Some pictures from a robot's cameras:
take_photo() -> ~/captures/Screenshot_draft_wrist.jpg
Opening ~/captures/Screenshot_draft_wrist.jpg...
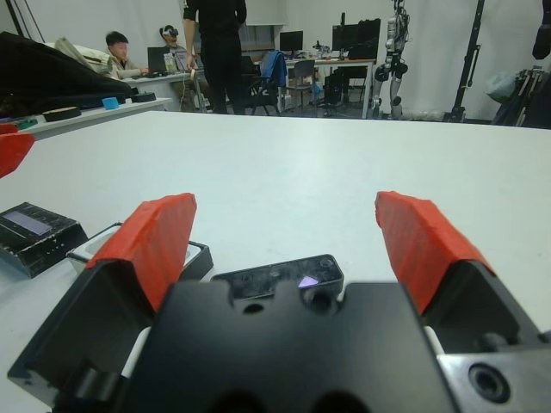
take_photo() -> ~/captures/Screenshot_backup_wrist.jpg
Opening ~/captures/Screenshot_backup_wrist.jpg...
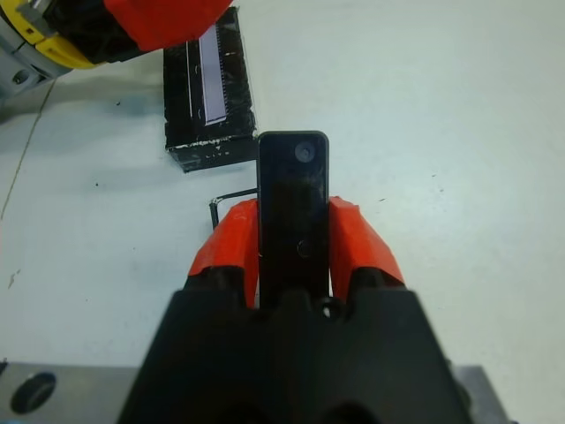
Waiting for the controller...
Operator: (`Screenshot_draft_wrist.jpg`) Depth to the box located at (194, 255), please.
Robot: 0.191 metres
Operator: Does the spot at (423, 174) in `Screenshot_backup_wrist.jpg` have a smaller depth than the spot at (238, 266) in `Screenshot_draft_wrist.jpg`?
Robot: yes
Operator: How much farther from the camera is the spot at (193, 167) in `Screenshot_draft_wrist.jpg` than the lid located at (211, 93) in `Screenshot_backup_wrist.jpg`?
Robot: 0.245 metres
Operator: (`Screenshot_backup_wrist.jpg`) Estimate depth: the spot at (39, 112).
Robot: 0.198 metres
